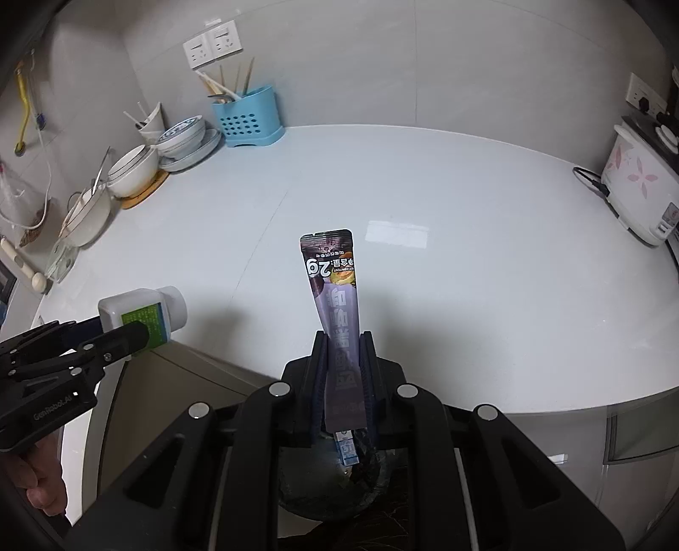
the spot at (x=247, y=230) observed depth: 364 millimeters
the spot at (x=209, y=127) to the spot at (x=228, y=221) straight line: 445 millimeters
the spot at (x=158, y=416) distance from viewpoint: 382 millimeters
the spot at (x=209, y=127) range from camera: 587 millimeters
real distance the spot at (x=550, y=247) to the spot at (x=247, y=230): 445 millimeters
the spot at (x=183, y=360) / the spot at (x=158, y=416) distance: 145 millimeters
